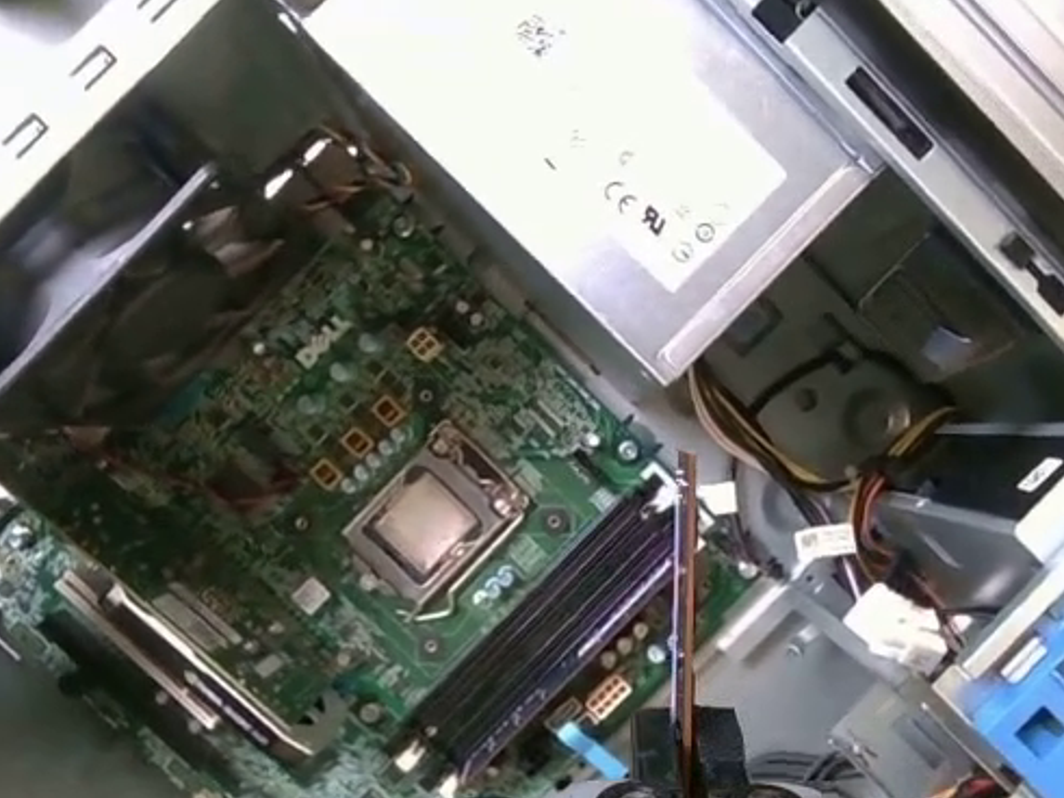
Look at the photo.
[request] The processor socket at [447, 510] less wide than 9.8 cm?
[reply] yes
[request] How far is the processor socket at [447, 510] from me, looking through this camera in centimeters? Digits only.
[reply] 35.9
